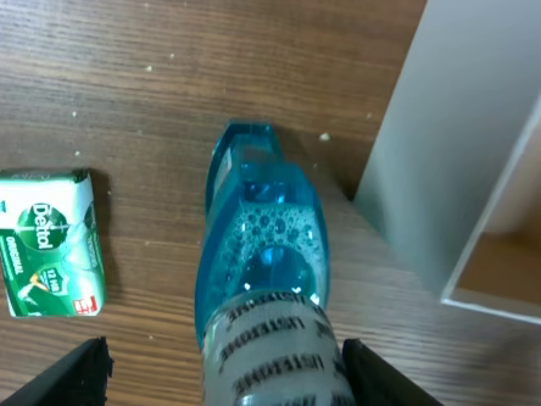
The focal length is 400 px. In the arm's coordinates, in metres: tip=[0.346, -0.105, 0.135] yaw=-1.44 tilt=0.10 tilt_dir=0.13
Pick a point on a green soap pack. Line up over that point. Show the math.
Green soap pack: pixel (37, 200)
Where the gripper would land: (222, 358)
Offset right in the image ~ -0.100 m
Offset up in the image ~ 0.000 m
Image right, in the arm's axes = (cos(yaw), sin(yaw)) = (cos(-1.44), sin(-1.44)) = (0.130, -0.991)
Image up, in the arm's axes = (-sin(yaw), cos(yaw)) = (0.991, 0.130)
Move = offset right * image right + offset up * image up = -0.100 * (0.130, -0.991) + 0.000 * (0.991, 0.130) = (-0.013, 0.099) m
New position = tip + move = (0.346, -0.105) + (-0.013, 0.099) = (0.333, -0.006) m
Distance to move = sqrt((-0.013)**2 + 0.099**2) = 0.100 m
Lined up before the move (within 0.02 m)? 0.100 >= 0.02, so no
